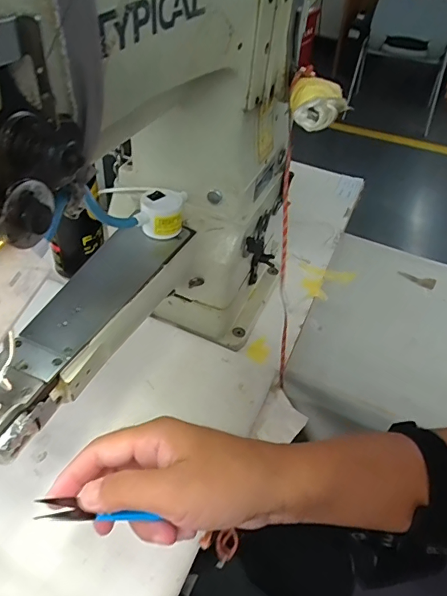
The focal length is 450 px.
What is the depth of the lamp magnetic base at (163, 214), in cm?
39.8
